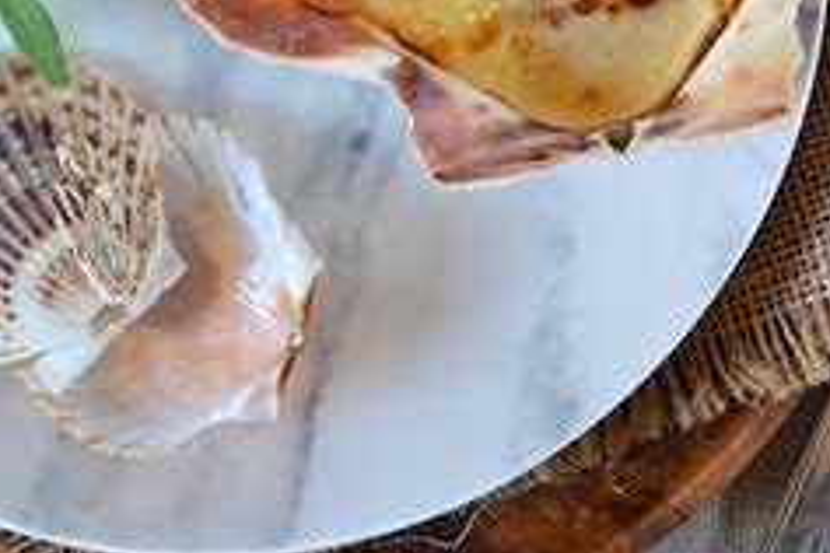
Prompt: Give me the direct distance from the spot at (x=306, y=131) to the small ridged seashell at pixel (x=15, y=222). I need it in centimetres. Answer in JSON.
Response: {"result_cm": 4.8}

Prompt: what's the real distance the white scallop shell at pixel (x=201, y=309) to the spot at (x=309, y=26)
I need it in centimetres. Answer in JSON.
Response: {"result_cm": 5.9}

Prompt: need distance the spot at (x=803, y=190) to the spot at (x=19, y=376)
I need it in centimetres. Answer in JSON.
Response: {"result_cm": 12.9}

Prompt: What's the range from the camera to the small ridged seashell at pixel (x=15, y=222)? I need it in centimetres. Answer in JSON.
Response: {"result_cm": 60.0}

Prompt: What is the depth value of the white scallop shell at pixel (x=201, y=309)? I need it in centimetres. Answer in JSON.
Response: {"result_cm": 61.2}

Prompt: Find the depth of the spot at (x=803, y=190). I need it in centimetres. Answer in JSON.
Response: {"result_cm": 61.7}

